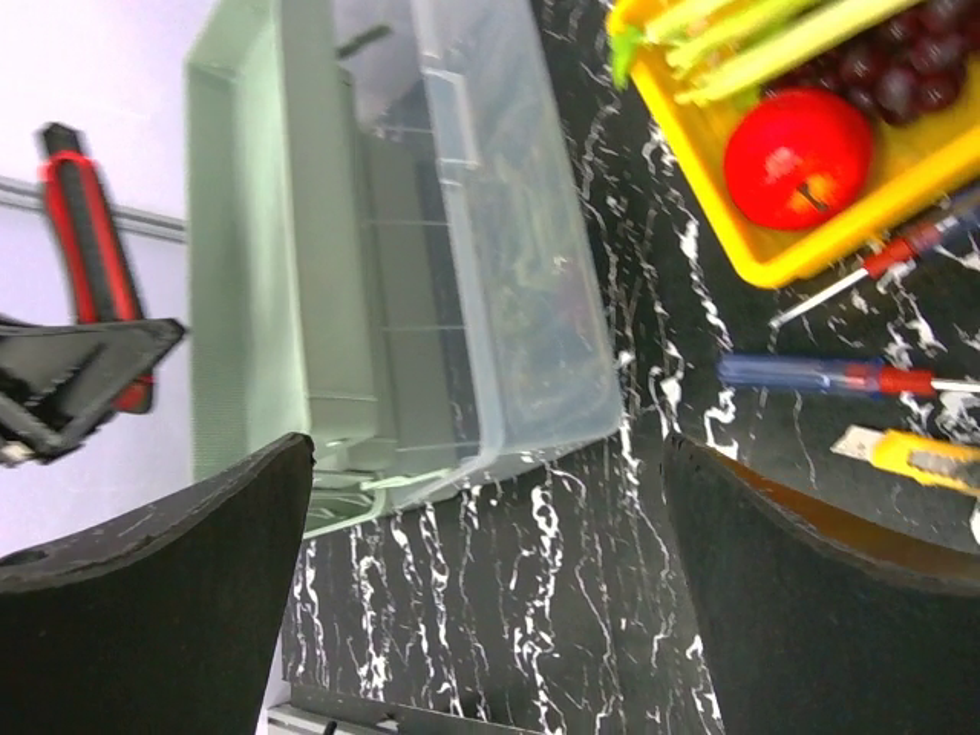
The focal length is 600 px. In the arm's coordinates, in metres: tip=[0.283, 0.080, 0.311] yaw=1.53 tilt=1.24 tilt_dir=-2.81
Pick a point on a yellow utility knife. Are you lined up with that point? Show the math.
Yellow utility knife: at (927, 460)
Where the gripper would land if it went straight down: (867, 475)
Error right in the picture: about 0.032 m
Error up in the picture: about 0.006 m
Picture right, in the arm's axes = (cos(yaw), sin(yaw)) = (cos(1.53), sin(1.53)) = (0.041, 0.999)
Picture up, in the arm's axes = (-sin(yaw), cos(yaw)) = (-0.999, 0.041)
Move = error right * picture right + error up * picture up = 0.032 * (0.041, 0.999) + 0.006 * (-0.999, 0.041) = (-0.005, 0.032) m
Goal = tip + move = (0.283, 0.080) + (-0.005, 0.032) = (0.278, 0.112) m
Distance to move = sqrt((-0.005)^2 + 0.032^2) = 0.032 m
Lined up (within 0.02 m)? 0.032 >= 0.02, so no
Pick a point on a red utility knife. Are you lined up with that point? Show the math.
Red utility knife: at (103, 287)
Where the gripper would land if it went straight down: (867, 475)
Error right in the picture: about -0.254 m
Error up in the picture: about 0.102 m
Picture right, in the arm's axes = (cos(yaw), sin(yaw)) = (cos(1.53), sin(1.53)) = (0.041, 0.999)
Picture up, in the arm's axes = (-sin(yaw), cos(yaw)) = (-0.999, 0.041)
Move = error right * picture right + error up * picture up = -0.254 * (0.041, 0.999) + 0.102 * (-0.999, 0.041) = (-0.112, -0.250) m
Goal = tip + move = (0.283, 0.080) + (-0.112, -0.250) = (0.171, -0.170) m
Distance to move = sqrt((-0.112)^2 + (-0.250)^2) = 0.274 m
Lined up (within 0.02 m)? 0.274 >= 0.02, so no
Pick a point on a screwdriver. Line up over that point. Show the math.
Screwdriver: at (944, 225)
Where the gripper would land if it went straight down: (867, 475)
Error right in the picture: about 0.058 m
Error up in the picture: about 0.128 m
Picture right, in the arm's axes = (cos(yaw), sin(yaw)) = (cos(1.53), sin(1.53)) = (0.041, 0.999)
Picture up, in the arm's axes = (-sin(yaw), cos(yaw)) = (-0.999, 0.041)
Move = error right * picture right + error up * picture up = 0.058 * (0.041, 0.999) + 0.128 * (-0.999, 0.041) = (-0.125, 0.063) m
Goal = tip + move = (0.283, 0.080) + (-0.125, 0.063) = (0.158, 0.143) m
Distance to move = sqrt((-0.125)^2 + 0.063^2) = 0.140 m
Lined up to begin with (within 0.02 m)? 0.140 >= 0.02, so no
